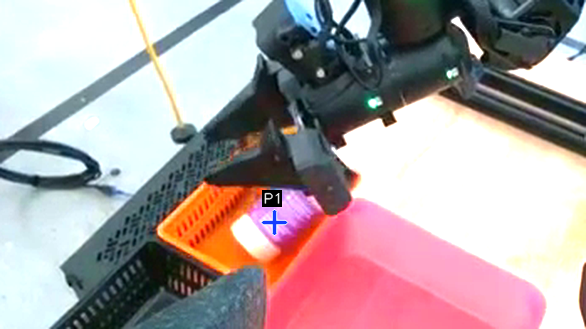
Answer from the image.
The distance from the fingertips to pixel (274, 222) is 14.3 inches.
